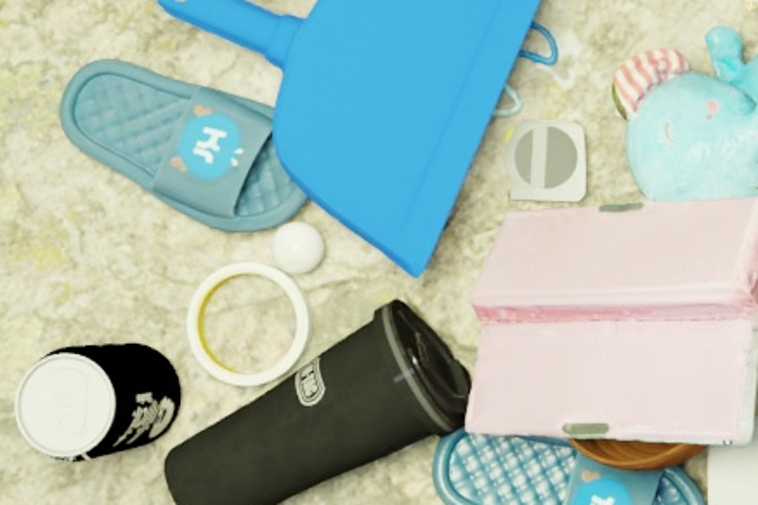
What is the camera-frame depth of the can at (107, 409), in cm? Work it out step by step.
Edge pixels: (14, 401), (181, 401)
True size across the line of sight ≈ 12.1 cm
Apparent size = 181 − 14 = 167 px
Focal length ≈ 1590 px
Distance = focal length × true size / apparent size = 1590 × 12.1 / 167 = 115.2 cm
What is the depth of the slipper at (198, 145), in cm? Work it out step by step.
Edge pixels: (60, 116), (302, 190)
True size across the line of sight ≈ 19.3 cm
Apparent size = √((302 − 60)² + (190 − 116)²) = 253 px
Distance = focal length × true size / apparent size = 1590 × 19.3 / 253 = 121.3 cm
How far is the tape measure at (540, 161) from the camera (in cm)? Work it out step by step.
Edge pixels: (504, 161), (586, 161)
True size across the line of sight ≈ 6.3 cm
Apparent size = 586 − 504 = 82 px
Distance = focal length × true size / apparent size = 1590 × 6.3 / 82 = 122.2 cm
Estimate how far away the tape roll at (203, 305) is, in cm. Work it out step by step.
Edge pixels: (248, 261), (248, 388)
True size across the line of sight ≈ 9.7 cm
Apparent size = 388 − 261 = 127 px
Distance = focal length × true size / apparent size = 1590 × 9.7 / 127 = 121.4 cm
